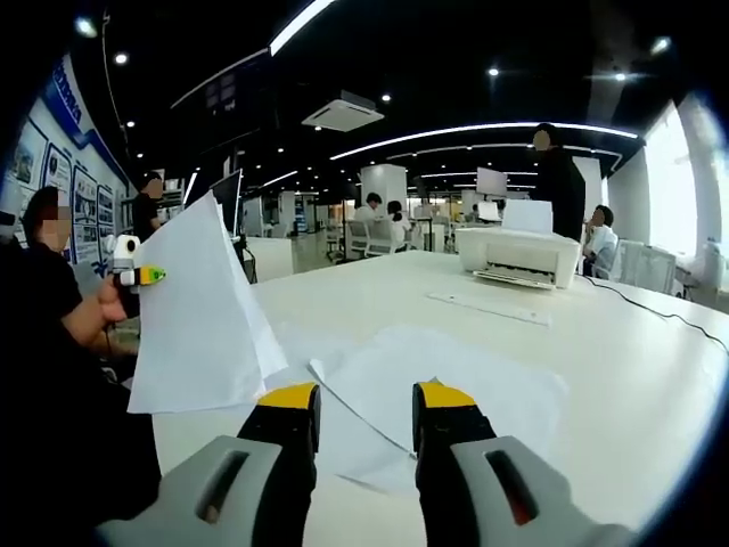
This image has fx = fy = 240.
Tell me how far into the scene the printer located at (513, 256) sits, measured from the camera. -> ~66.1 centimetres
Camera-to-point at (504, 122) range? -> ~285.8 centimetres
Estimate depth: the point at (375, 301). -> ~53.5 centimetres
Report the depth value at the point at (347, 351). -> ~33.4 centimetres
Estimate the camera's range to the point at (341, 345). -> ~35.0 centimetres
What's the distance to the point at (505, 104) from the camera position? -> ~253.9 centimetres
